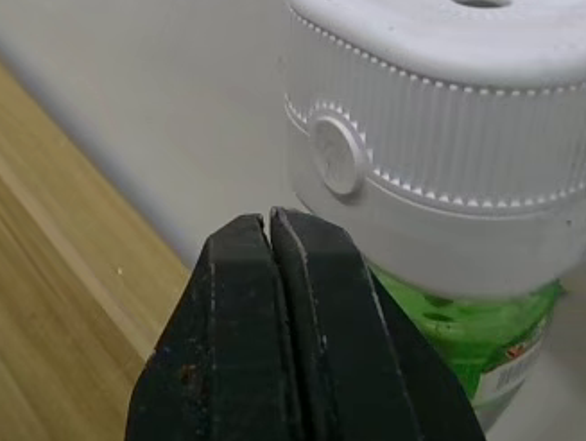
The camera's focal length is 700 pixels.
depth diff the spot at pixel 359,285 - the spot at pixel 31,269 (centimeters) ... -30
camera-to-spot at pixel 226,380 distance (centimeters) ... 6
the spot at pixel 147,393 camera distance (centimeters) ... 7
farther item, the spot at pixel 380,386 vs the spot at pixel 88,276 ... spot at pixel 88,276
